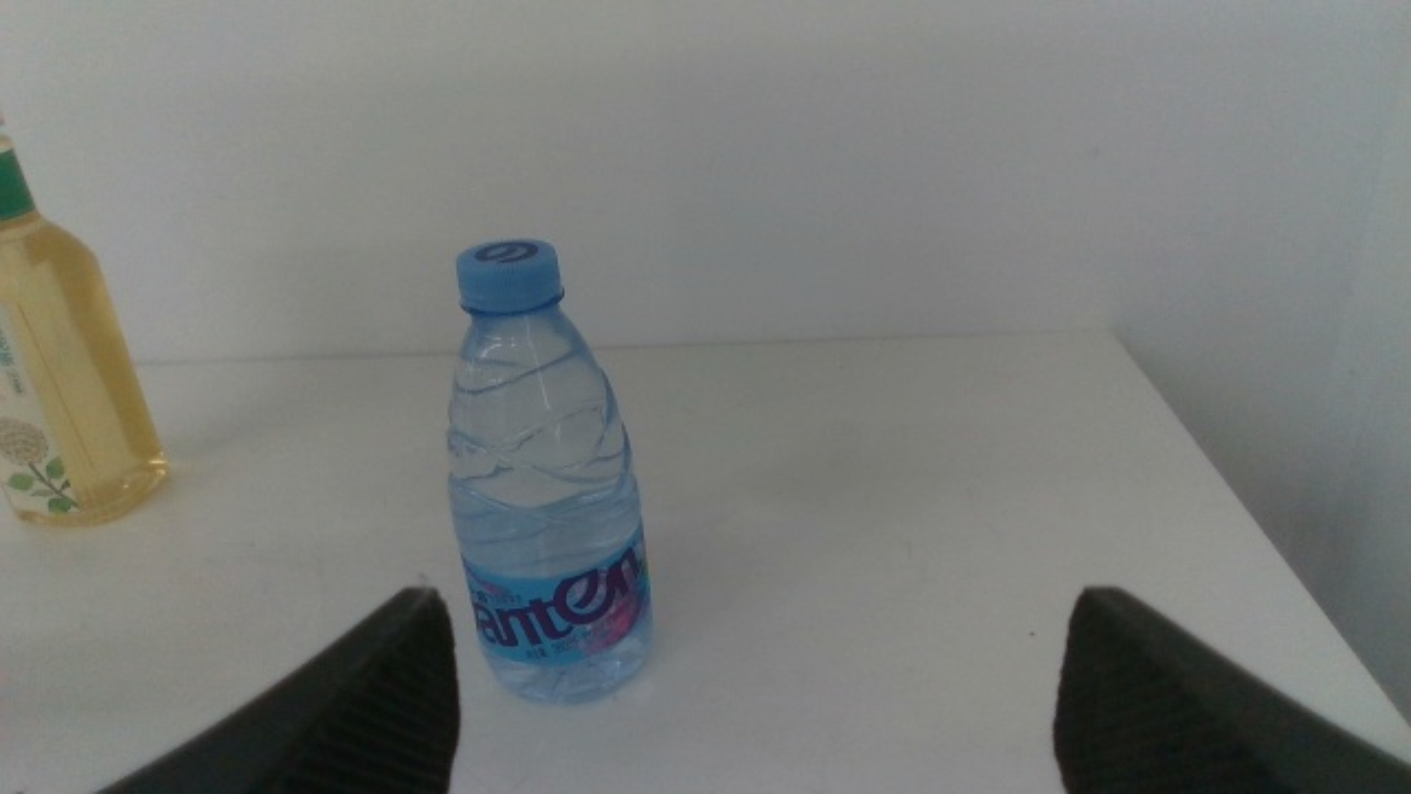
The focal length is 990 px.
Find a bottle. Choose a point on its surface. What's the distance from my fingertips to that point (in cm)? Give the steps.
Where the fingertips would meet: pixel (752, 671), depth ≈ 11.9 cm
Bottle: pixel (545, 506), depth ≈ 32.7 cm
Ahead = object depth − fingertip depth = 32.7 − 11.9 = 20.8 cm
Right of the fingertips ≈ -5.5 cm
Down from the fingertips ≈ 0.2 cm
Distance = √(ahead² + right² + down²) = √(20.8² + (-5.5)² + 0.2²) = 21.5 cm
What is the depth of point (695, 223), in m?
0.617
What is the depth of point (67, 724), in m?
0.368
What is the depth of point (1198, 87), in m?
0.563
